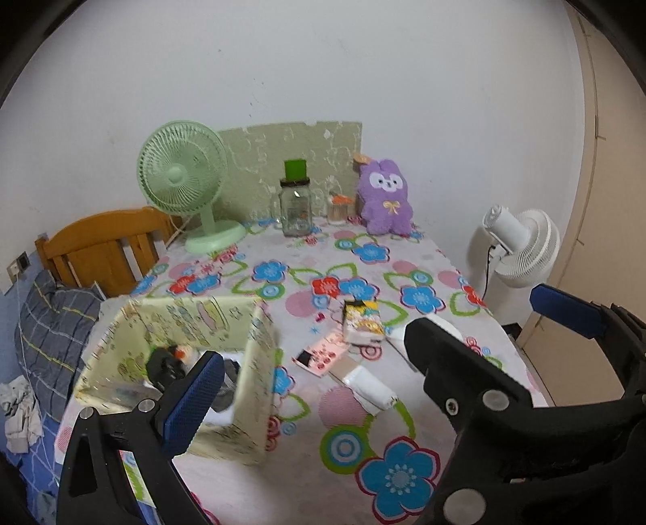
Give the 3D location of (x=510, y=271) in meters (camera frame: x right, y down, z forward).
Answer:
(0.583, -0.035, 0.626)

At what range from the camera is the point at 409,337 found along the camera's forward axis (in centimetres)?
8.6

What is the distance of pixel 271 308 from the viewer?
39.0 centimetres

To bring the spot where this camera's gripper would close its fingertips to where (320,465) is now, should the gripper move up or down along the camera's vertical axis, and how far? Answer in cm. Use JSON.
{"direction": "down", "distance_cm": 14.5}

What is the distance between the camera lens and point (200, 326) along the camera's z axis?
0.270 m

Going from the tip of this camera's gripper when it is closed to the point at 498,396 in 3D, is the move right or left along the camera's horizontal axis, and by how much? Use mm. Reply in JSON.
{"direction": "right", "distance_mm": 41}

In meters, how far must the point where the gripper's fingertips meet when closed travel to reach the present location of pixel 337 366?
0.173

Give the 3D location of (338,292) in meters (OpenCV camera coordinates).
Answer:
(0.022, 0.018, 0.422)

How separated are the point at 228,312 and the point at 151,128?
2.228ft

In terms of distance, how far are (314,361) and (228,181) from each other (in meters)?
0.582

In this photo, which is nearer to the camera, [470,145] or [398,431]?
[398,431]

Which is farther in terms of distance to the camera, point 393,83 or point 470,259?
point 470,259

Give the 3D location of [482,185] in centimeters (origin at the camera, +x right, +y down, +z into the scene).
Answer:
(54.0, -33.2, 68.3)

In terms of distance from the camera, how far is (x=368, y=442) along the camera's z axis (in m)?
0.214

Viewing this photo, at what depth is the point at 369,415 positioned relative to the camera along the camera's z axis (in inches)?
9.46

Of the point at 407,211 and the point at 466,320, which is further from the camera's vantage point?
the point at 407,211

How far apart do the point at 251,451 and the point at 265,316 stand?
13.7 cm

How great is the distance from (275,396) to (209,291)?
0.258 meters

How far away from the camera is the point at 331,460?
0.199m

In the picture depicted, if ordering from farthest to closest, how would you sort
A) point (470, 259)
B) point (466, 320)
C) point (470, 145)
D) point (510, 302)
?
point (510, 302)
point (470, 259)
point (470, 145)
point (466, 320)

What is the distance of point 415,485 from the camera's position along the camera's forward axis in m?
0.168

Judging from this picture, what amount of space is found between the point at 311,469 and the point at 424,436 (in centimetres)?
12.3

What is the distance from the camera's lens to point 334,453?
20.6 centimetres

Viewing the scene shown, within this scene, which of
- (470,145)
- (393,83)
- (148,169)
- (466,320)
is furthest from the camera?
(470,145)

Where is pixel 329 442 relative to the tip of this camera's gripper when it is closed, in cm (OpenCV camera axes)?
(0.4, 12.9, 8.6)

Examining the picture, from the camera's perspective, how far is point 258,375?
202 mm

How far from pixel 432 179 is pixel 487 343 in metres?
0.557
